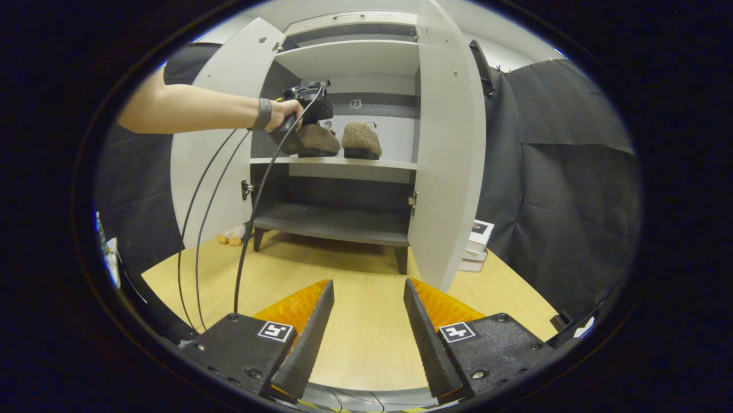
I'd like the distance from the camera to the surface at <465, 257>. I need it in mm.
455 mm

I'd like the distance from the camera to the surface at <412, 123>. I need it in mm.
588 mm

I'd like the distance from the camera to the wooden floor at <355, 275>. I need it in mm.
438 mm

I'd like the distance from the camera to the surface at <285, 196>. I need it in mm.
675 mm

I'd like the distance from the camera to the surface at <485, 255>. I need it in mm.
436 mm

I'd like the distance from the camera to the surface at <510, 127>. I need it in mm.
717 mm

